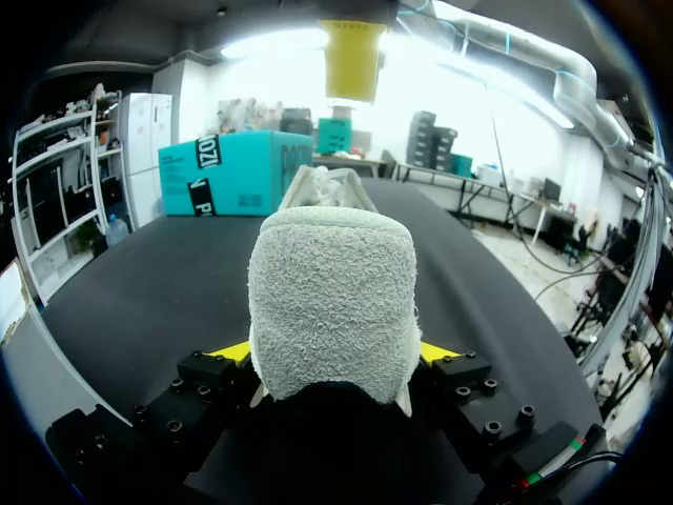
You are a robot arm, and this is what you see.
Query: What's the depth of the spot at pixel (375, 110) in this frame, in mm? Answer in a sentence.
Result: From where the picture was taken, the spot at pixel (375, 110) is about 2508 mm away.
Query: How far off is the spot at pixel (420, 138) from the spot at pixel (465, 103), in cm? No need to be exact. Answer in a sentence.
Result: The distance from the spot at pixel (465, 103) to the spot at pixel (420, 138) is 115 cm.
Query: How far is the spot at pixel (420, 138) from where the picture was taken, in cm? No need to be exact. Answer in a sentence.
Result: The distance from the camera to the spot at pixel (420, 138) is 231 cm.
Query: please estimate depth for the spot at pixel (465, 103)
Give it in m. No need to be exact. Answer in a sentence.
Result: Measured from the camera, the spot at pixel (465, 103) is 2.24 m away.
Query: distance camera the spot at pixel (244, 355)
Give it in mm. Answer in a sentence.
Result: The spot at pixel (244, 355) has a depth from the camera of 79 mm.
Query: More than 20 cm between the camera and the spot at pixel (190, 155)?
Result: Yep.
